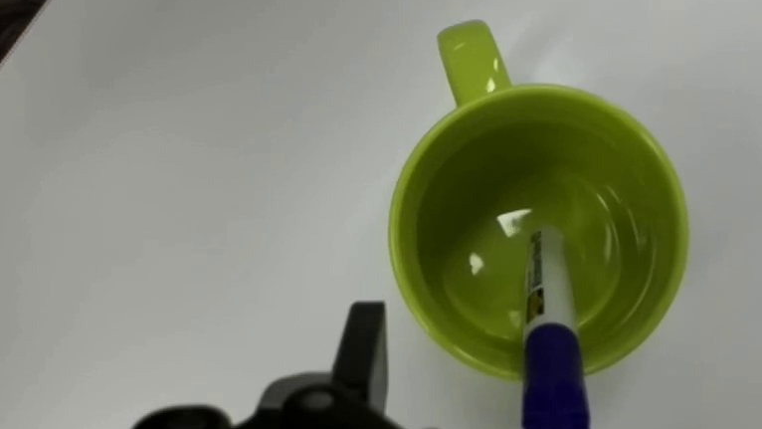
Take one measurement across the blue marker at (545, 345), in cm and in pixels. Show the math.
Actual size ≈ 1.4 cm
Edges: (523, 345), (578, 345)
Apparent size = 578 − 523 = 55 px
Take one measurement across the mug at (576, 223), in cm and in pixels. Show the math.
Actual size ≈ 8.4 cm
Edges: (401, 174), (685, 255)
Apparent size = √((685 − 401)² + (255 − 174)²) = 295 px
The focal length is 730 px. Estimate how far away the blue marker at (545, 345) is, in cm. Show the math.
Distance = focal length × actual size ÷ apparent size = 730 × 1.4 ÷ 55 = 18.6 cm
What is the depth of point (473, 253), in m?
0.298
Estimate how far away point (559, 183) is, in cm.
29.0
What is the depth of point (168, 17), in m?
0.325
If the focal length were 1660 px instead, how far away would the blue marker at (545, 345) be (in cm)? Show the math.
Distance = focal length × actual size ÷ apparent size = 1660 × 1.4 ÷ 55 = 42.3 cm
